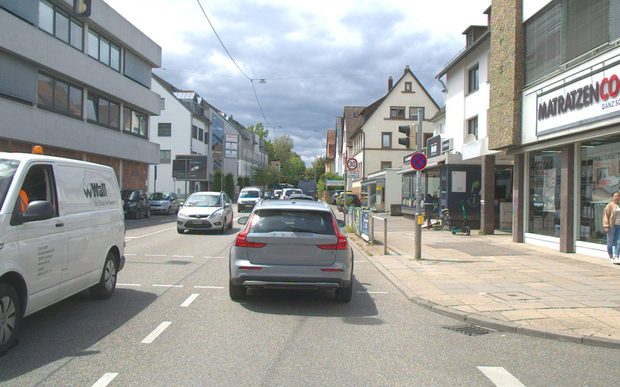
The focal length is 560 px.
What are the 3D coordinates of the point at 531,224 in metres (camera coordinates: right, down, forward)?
(7.09, 0.96, 17.87)

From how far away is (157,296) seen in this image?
27.8ft

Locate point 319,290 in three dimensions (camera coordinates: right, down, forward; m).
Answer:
(0.13, 1.27, 7.70)

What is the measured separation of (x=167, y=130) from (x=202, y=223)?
55849 millimetres

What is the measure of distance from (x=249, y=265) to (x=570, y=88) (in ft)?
33.7

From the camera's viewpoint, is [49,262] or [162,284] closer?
[49,262]

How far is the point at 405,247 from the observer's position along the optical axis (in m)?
16.2

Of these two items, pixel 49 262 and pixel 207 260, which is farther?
pixel 207 260

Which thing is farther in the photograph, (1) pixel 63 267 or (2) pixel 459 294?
(2) pixel 459 294

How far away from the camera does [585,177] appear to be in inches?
615

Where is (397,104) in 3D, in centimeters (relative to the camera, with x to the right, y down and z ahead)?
(891, -865, 5683)

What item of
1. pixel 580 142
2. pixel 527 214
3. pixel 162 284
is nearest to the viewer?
pixel 162 284

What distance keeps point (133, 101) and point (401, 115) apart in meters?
28.6

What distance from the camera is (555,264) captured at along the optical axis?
39.4ft

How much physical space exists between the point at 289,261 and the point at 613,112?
27.6ft

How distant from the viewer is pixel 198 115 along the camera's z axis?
241ft

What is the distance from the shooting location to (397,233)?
22.2 metres

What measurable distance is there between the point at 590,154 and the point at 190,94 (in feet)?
203

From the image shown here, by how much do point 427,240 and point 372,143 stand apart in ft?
127

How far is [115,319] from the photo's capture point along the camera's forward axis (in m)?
6.85

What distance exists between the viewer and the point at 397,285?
10.0m

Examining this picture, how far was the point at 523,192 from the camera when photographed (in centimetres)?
1775

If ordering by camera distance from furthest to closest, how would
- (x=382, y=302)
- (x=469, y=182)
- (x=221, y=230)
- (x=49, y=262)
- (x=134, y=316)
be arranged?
(x=469, y=182) > (x=221, y=230) > (x=382, y=302) > (x=134, y=316) > (x=49, y=262)
